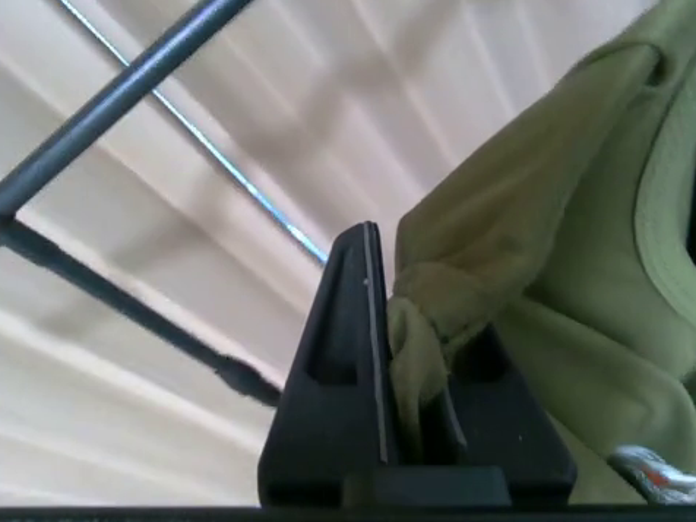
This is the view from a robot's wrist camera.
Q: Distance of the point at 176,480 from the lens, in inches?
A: Approximately 43.8 in
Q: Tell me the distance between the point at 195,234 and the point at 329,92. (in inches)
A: Approximately 12.1 in
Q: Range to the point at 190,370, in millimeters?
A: Approximately 894 mm
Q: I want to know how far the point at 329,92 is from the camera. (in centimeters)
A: Approximately 63.9 cm
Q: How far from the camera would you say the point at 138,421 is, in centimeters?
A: Approximately 97.6 cm
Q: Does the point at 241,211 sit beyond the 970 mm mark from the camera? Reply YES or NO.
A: NO
